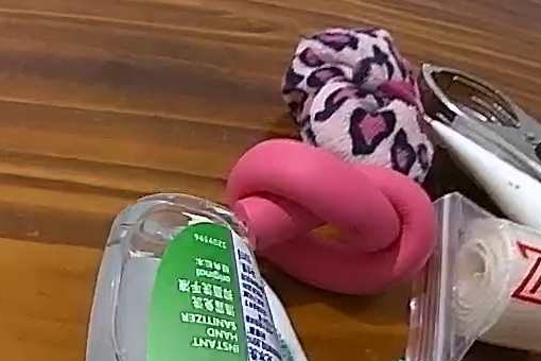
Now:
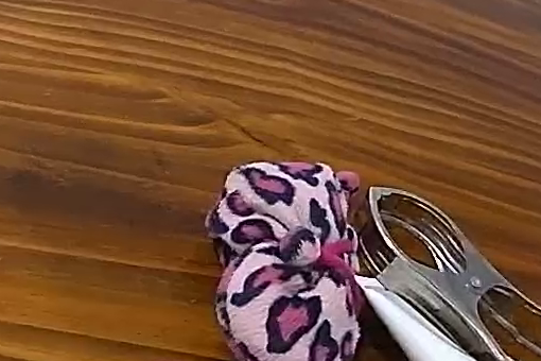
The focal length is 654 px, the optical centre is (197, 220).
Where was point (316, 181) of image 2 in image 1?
[376, 35]
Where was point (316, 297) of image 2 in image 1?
[390, 111]
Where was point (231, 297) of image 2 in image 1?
[314, 116]
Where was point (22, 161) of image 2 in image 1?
[109, 54]
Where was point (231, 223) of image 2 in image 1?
[306, 73]
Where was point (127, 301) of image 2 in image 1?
[217, 149]
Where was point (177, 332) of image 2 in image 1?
hidden
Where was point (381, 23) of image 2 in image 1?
out of view
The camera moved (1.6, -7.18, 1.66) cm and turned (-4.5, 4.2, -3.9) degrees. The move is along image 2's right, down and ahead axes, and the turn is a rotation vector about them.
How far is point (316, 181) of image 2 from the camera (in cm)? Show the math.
Match in image 1: (376, 35)
Lens distortion: too large to triangulate
Depth: about 21.9 cm
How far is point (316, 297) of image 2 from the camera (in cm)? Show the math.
Match in image 1: (390, 111)
Lens distortion: too large to triangulate
Depth: about 19.3 cm
